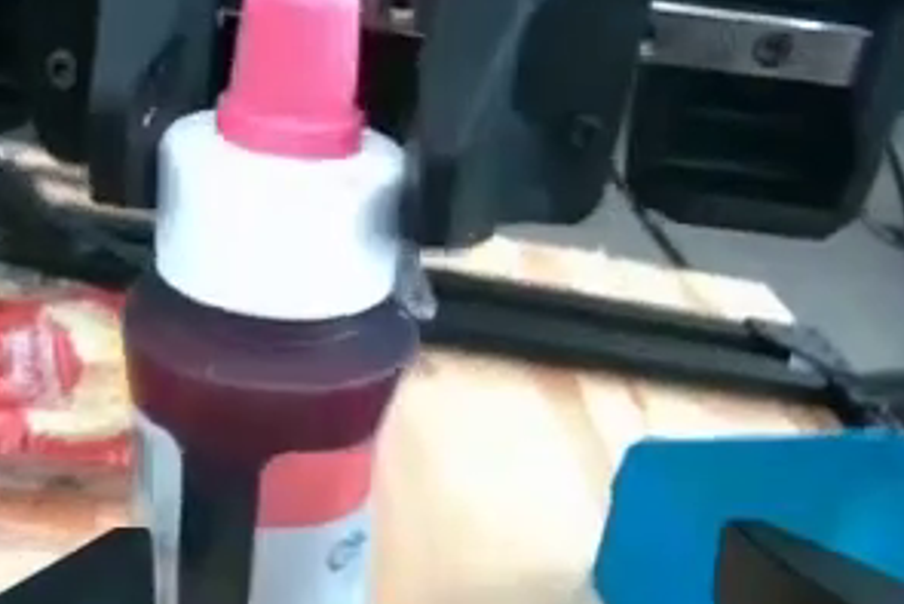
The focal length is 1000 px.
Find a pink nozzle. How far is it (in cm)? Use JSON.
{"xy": [292, 114], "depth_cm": 9.3}
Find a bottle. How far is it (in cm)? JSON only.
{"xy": [271, 338], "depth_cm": 9.8}
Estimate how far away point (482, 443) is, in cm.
52.8
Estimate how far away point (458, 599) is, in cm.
42.5
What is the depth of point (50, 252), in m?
0.54
